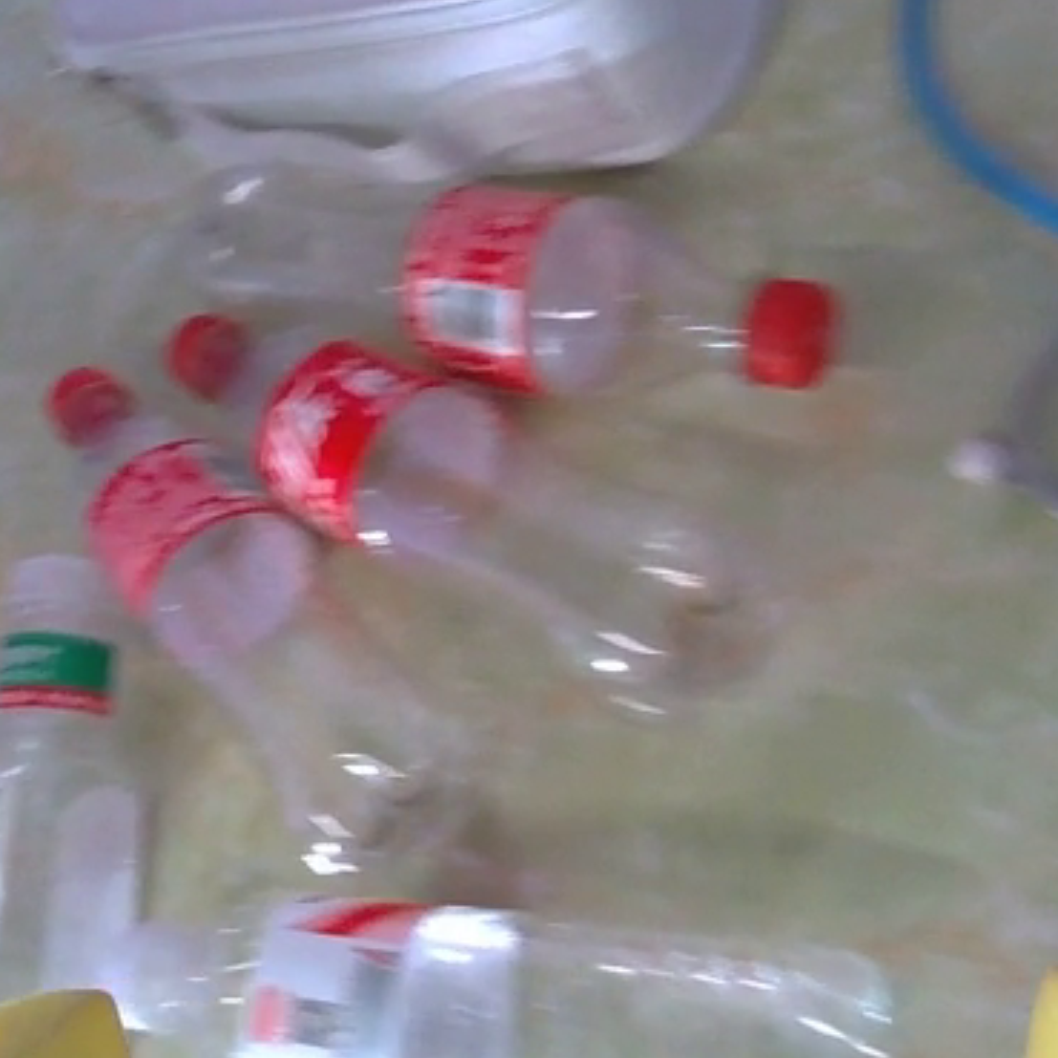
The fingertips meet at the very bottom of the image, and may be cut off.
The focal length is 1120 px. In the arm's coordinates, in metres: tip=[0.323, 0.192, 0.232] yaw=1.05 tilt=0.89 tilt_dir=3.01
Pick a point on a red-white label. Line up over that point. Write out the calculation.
Red-white label: pixel (322, 1019)
Going straight down, the gripper lands at: (951, 1019)
Offset right in the image ~ -0.144 m
Offset up in the image ~ 0.003 m
Image right, in the arm's axes = (cos(yaw), sin(yaw)) = (cos(1.05), sin(1.05)) = (0.498, 0.867)
Image up, in the arm's axes = (-sin(yaw), cos(yaw)) = (-0.867, 0.498)
Move = offset right * image right + offset up * image up = -0.144 * (0.498, 0.867) + 0.003 * (-0.867, 0.498) = (-0.074, -0.123) m
New position = tip + move = (0.323, 0.192) + (-0.074, -0.123) = (0.249, 0.069) m
Length of the move = sqrt((-0.074)**2 + (-0.123)**2) = 0.144 m
Lined up before the move (within 0.02 m)? 0.144 >= 0.02, so no
